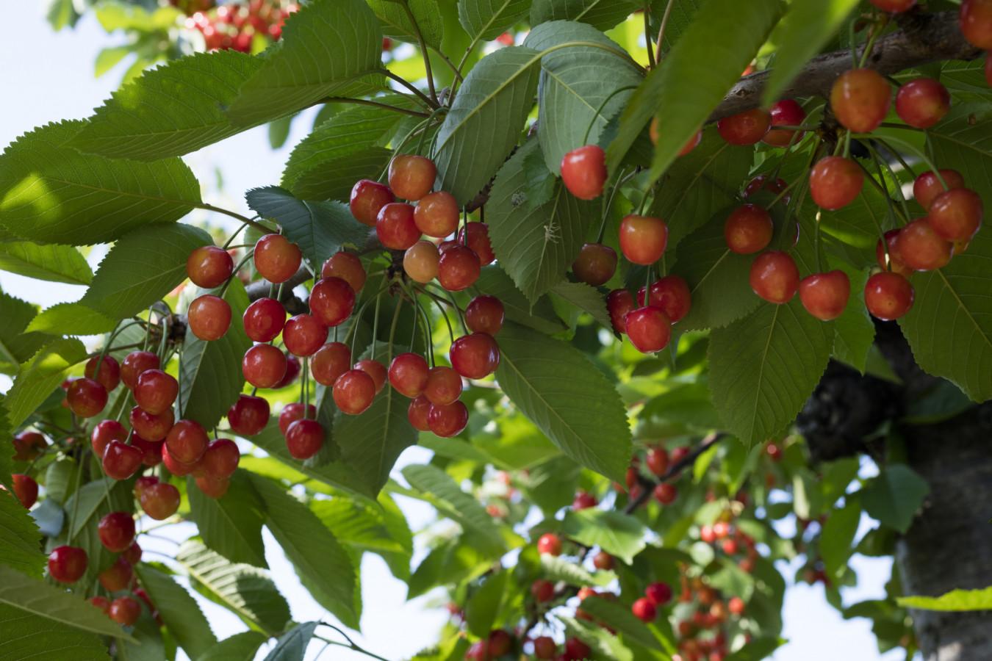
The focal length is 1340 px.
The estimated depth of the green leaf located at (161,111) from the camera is 53 centimeters.
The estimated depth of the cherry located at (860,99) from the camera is 44 centimeters.
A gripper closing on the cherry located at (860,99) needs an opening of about 2 centimeters.
